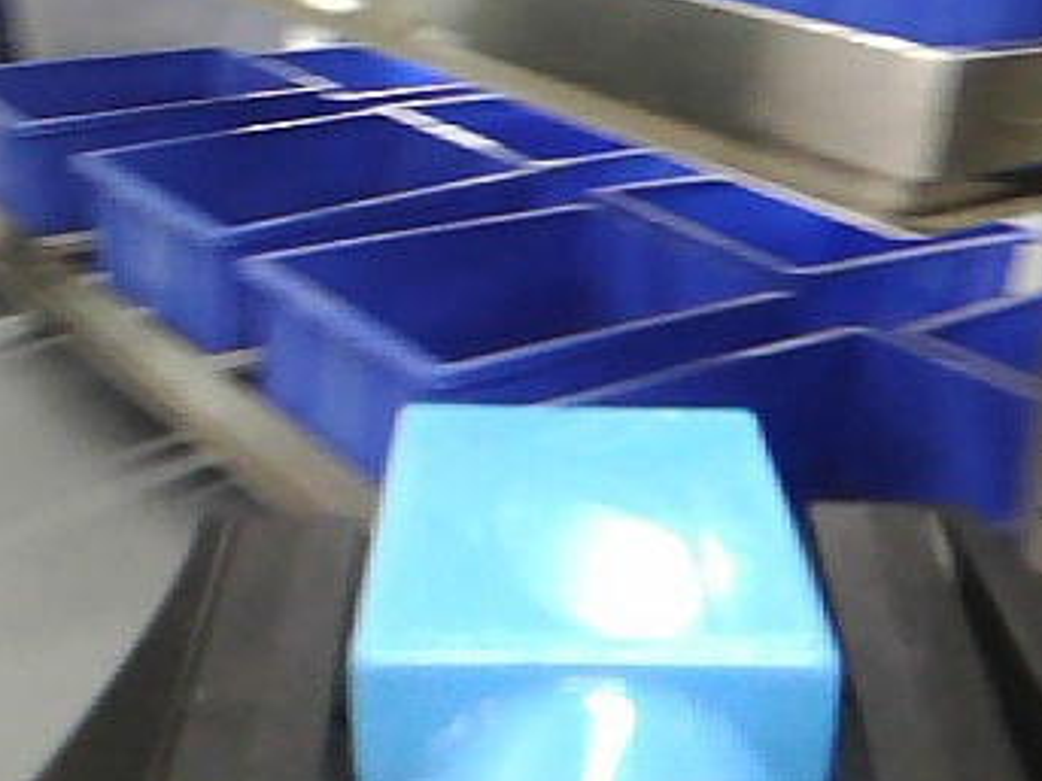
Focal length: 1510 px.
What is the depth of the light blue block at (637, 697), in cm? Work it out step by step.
True size ≈ 3.0 cm
Opposite edges: (350, 697), (843, 697)
Size in pixels = 843 − 350 = 493 px
Distance from the camera = focal length × true size / size in pixels = 1510 × 3.0 / 493 = 9.2 cm
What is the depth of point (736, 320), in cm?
153.2
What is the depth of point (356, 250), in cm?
157.2
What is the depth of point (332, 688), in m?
0.092
